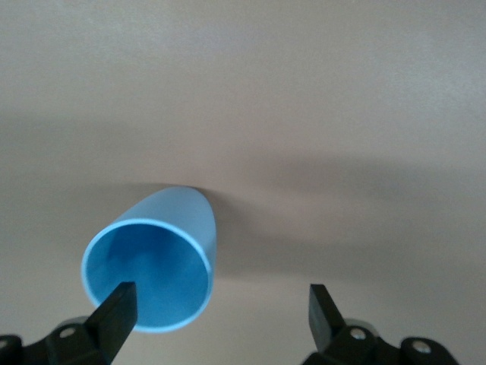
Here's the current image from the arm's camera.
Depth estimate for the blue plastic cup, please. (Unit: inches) 10.3
